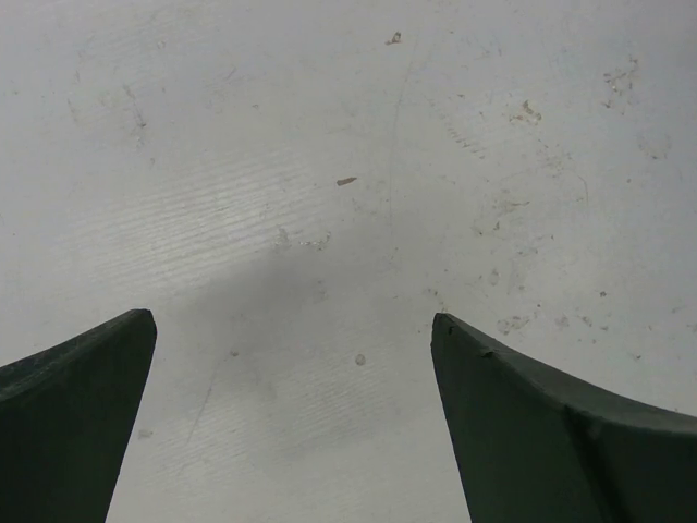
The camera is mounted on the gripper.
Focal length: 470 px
Can you tell how far the spot at x=609, y=28 is from the camera? (in mm)
The spot at x=609, y=28 is at a depth of 318 mm.
Tell me the distance from the viewpoint to the spot at x=342, y=171. (in mm)
The spot at x=342, y=171 sits 288 mm from the camera.
what is distance of the spot at x=388, y=63 to the camera
(in mm)
Seen from the camera, the spot at x=388, y=63 lies at a depth of 292 mm.
Can you measure the spot at x=473, y=418 to the spot at x=168, y=277? (in mm)
The Euclidean distance from the spot at x=473, y=418 to the spot at x=168, y=277 measures 209 mm.
Length of the straight line joining the spot at x=680, y=158 and the spot at x=342, y=171? (in mm)
The real-world distance between the spot at x=680, y=158 and the spot at x=342, y=171 is approximately 227 mm.
